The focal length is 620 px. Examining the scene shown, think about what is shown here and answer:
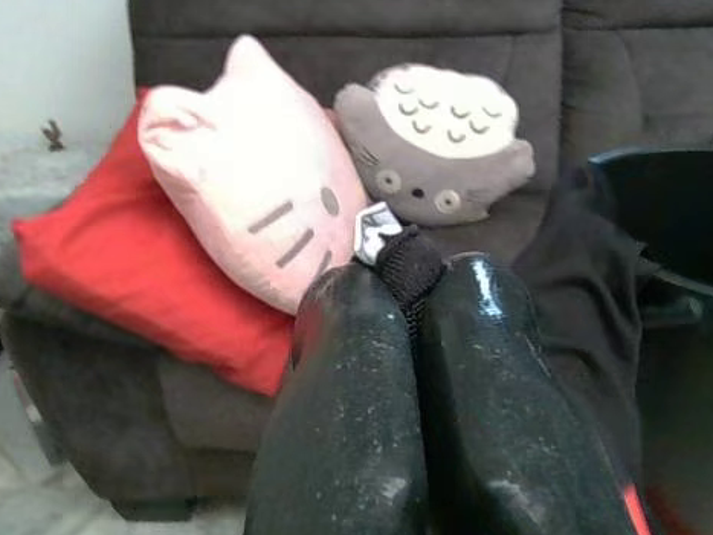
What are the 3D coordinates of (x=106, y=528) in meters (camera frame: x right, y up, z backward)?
(-0.431, -0.448, -1.086)

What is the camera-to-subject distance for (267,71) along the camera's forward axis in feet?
2.97

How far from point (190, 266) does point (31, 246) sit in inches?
6.86

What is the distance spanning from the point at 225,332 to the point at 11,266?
284 mm

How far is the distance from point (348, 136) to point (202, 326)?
1.288ft

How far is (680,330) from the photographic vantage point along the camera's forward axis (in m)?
0.45

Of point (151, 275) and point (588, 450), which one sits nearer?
point (588, 450)

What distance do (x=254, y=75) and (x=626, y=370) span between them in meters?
0.67

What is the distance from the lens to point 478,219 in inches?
41.05

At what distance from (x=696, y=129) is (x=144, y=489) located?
3.781 ft

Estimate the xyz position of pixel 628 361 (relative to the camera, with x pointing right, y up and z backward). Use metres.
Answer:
(0.167, -0.057, -0.381)

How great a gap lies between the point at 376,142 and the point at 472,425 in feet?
3.04

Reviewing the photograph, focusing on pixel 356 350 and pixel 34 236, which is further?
pixel 34 236

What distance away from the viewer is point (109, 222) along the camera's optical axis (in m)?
0.75

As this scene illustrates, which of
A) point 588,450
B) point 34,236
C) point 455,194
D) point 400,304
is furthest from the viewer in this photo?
point 455,194

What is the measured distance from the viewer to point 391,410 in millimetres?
61

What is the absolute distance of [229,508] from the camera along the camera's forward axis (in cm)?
109.9

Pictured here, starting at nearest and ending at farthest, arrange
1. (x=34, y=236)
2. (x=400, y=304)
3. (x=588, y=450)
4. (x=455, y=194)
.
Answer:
(x=588, y=450), (x=400, y=304), (x=34, y=236), (x=455, y=194)

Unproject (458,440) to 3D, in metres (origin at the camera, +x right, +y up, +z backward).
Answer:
(0.010, -0.017, -0.061)

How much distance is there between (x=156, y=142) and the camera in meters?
0.70

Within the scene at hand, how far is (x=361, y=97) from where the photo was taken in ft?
3.20

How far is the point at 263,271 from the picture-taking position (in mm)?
736
